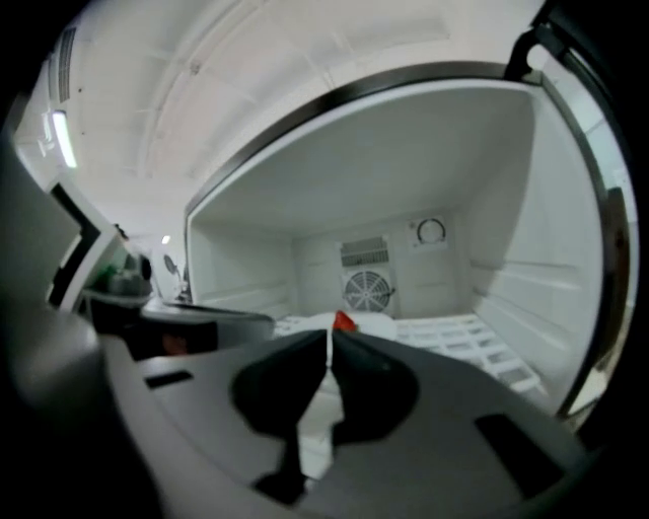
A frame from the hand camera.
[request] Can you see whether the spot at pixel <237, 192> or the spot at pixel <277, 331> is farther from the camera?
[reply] the spot at pixel <277, 331>
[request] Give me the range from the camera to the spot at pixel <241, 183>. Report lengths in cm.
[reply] 12.1 centimetres
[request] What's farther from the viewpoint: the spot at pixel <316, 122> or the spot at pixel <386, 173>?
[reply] the spot at pixel <386, 173>
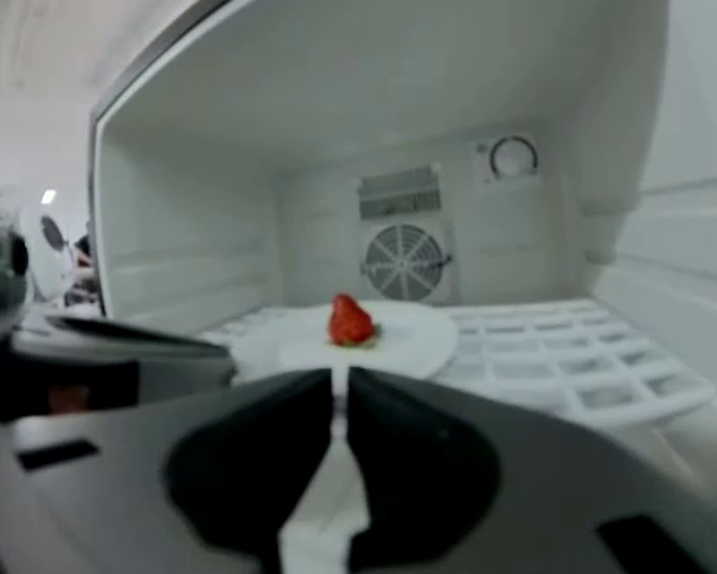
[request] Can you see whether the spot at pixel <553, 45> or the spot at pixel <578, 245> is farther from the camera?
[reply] the spot at pixel <578, 245>
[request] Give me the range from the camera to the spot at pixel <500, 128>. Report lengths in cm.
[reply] 21.7 centimetres
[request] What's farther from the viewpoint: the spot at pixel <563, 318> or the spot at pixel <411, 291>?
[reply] the spot at pixel <411, 291>
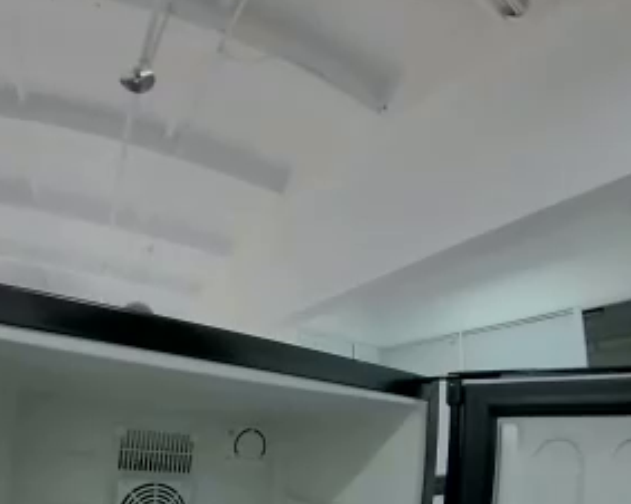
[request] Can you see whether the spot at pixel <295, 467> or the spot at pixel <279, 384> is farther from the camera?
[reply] the spot at pixel <295, 467>
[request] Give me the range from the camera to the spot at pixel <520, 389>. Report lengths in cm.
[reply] 24.4 centimetres
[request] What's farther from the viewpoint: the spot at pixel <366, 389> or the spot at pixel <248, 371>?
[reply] the spot at pixel <366, 389>
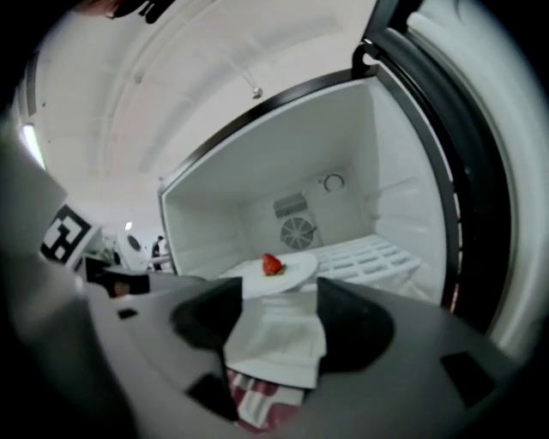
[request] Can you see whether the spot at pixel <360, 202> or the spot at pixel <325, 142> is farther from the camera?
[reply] the spot at pixel <360, 202>
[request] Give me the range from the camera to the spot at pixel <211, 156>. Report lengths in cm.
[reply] 15.1 centimetres
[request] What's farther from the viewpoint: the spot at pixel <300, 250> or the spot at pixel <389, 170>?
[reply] the spot at pixel <300, 250>
